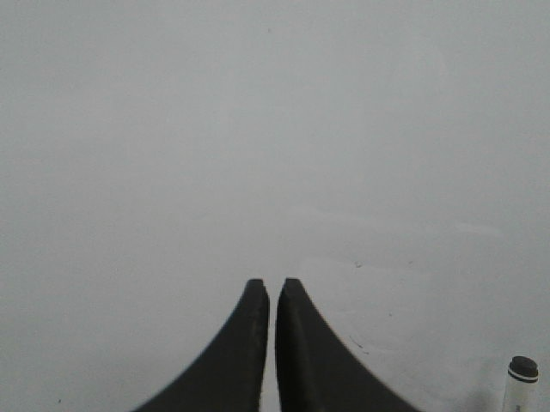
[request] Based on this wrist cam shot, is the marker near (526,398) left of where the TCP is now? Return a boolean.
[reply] False
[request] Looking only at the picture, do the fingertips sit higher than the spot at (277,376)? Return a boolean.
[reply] True
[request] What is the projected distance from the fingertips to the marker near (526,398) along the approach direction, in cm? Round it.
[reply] Approx. 10 cm
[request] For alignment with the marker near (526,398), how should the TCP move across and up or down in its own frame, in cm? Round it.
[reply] Right 16 cm; down 14 cm
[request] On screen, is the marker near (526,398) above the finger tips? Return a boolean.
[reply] False
